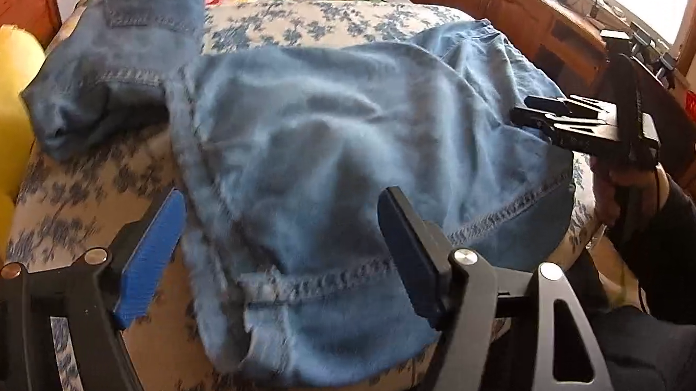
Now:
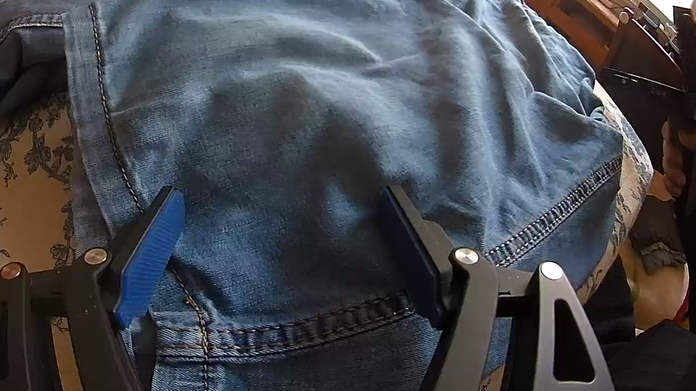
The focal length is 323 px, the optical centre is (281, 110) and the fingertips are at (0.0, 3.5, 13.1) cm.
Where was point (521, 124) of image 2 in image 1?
[483, 151]
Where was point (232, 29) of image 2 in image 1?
[278, 90]
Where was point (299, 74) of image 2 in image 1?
[325, 122]
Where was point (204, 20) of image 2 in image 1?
[259, 83]
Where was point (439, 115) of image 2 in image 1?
[421, 145]
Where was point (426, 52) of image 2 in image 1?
[414, 99]
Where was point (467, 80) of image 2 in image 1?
[444, 119]
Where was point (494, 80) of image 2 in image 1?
[466, 118]
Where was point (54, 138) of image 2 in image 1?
[139, 166]
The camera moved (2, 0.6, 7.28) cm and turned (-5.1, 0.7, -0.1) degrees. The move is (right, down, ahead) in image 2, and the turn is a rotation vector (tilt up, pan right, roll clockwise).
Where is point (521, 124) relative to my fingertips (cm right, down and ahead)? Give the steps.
Match in image 1: (483, 151)
Lens distortion: too large to triangulate
Depth by eye ≈ 13.9 cm
Right of the camera ≈ 13.1 cm
Down from the camera ≈ 0.7 cm
Offset = (right, down, depth) − fingertips = (13.1, 0.7, 13.9) − (0.0, 3.5, 13.1) = (13.1, -2.8, 0.8) cm
Between the fingers? no
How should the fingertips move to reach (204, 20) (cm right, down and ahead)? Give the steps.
Match in image 1: (259, 83)
Lens distortion: too large to triangulate
Depth by eye ≈ 14.7 cm
Right of the camera ≈ -3.6 cm
Down from the camera ≈ -4.3 cm
Offset = (right, down, depth) − fingertips = (-3.6, -4.3, 14.7) − (0.0, 3.5, 13.1) = (-3.6, -7.8, 1.6) cm
Between the fingers? no
